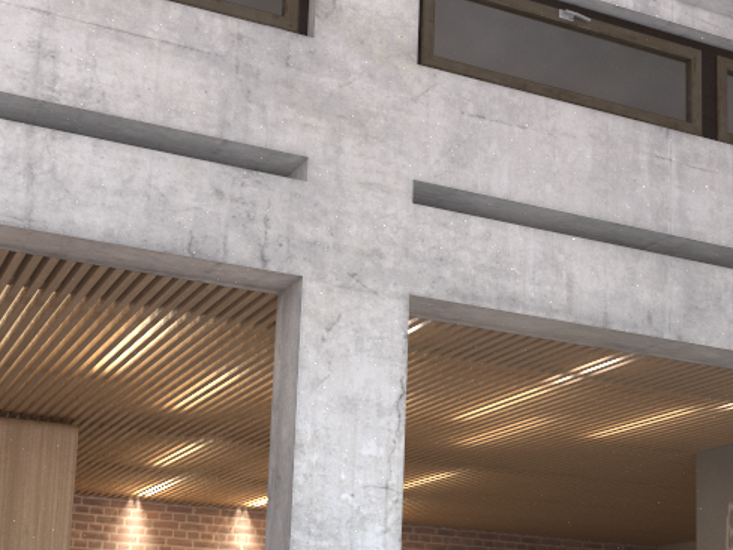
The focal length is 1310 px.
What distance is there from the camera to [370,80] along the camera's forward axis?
250 inches

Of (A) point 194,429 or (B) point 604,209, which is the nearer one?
(B) point 604,209

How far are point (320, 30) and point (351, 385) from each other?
166cm

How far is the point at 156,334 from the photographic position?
23.0 ft

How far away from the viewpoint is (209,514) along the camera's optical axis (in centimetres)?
1355

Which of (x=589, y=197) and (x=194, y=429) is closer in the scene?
(x=589, y=197)

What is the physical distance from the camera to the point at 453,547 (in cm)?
1459

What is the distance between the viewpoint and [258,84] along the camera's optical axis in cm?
609

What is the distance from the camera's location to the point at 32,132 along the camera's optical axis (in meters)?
5.60

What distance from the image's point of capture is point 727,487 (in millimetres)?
9256

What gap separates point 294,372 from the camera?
19.2 ft

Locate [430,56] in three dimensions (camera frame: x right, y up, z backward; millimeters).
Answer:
(317, 1046, -6601)

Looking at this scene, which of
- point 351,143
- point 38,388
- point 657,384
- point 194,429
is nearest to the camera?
point 351,143

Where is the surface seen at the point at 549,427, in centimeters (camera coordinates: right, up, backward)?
(126, -105, -897)

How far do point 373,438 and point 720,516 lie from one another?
437 cm

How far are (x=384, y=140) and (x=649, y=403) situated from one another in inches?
113

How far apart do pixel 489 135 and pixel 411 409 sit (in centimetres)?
265

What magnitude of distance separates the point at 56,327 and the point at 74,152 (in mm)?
1567

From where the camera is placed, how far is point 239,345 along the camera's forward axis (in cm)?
716

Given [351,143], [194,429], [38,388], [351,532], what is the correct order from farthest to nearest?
[194,429] → [38,388] → [351,143] → [351,532]

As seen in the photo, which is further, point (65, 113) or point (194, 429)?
point (194, 429)

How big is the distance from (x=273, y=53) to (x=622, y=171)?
1900mm

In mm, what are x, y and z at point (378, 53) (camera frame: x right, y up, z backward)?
(61, 1025, -6395)
